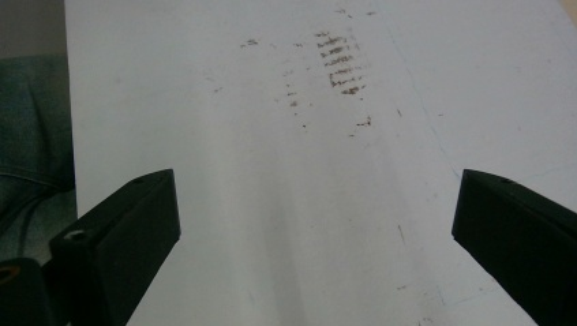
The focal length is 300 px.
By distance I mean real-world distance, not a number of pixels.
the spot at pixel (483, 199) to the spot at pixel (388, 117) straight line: 190 mm
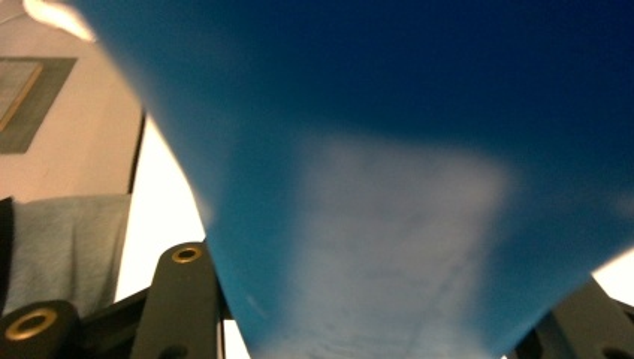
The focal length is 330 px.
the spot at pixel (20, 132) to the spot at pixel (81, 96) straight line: 252 mm
